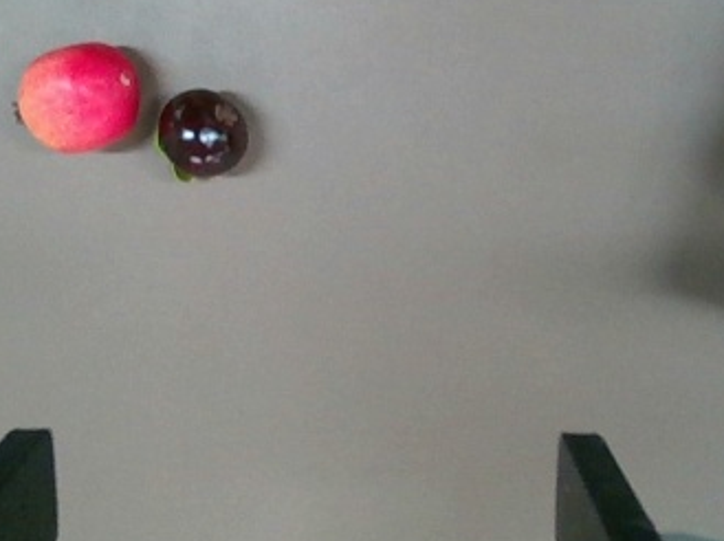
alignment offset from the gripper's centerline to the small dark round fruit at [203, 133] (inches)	left 3.6; up 1.6
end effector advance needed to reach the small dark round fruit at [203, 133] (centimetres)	40.1
